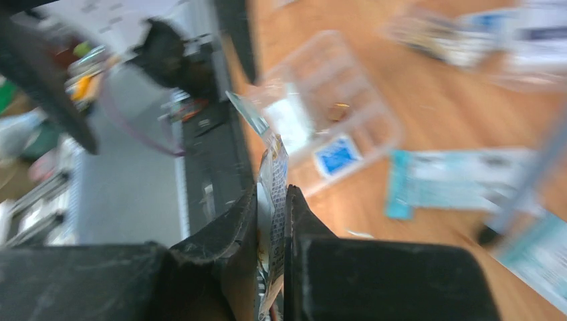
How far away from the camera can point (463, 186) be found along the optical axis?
0.28 meters

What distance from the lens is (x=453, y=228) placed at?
274 millimetres

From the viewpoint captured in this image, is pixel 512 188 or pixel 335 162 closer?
pixel 512 188

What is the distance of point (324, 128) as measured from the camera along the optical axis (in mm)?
377

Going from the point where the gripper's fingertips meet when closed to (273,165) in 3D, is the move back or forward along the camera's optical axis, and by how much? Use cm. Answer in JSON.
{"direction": "back", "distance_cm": 2.0}

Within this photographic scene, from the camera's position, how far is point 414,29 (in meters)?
0.35

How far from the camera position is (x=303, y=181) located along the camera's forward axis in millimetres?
375

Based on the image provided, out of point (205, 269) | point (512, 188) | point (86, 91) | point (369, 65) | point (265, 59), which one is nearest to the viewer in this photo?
point (205, 269)

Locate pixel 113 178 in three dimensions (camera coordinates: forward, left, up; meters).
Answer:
(0.615, 0.361, -0.043)

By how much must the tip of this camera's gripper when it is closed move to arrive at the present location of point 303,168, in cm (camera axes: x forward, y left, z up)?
(23.0, -3.7, 0.6)

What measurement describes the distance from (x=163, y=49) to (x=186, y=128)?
0.15m

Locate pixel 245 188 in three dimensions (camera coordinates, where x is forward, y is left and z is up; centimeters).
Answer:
(42.5, 5.2, -4.3)

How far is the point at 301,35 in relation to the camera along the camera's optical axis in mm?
453

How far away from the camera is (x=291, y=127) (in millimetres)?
398

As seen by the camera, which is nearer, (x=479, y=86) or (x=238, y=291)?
(x=238, y=291)

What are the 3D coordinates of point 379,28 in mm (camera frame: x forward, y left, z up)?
(383, -133, 175)

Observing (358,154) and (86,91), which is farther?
(86,91)

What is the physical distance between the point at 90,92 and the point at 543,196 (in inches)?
37.17

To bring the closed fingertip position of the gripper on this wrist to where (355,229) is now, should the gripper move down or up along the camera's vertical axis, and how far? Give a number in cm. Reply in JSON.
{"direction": "down", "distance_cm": 6.1}

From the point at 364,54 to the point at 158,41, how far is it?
29.2 centimetres

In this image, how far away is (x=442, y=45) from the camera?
0.31 meters

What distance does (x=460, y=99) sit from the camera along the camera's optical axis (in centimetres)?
30.5

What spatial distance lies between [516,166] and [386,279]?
30.7cm

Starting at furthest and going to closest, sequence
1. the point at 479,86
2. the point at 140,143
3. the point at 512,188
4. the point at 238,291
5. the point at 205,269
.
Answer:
the point at 140,143, the point at 479,86, the point at 512,188, the point at 238,291, the point at 205,269

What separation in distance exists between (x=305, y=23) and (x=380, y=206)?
312mm

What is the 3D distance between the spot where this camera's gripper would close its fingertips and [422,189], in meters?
0.21

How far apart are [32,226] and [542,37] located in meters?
1.02
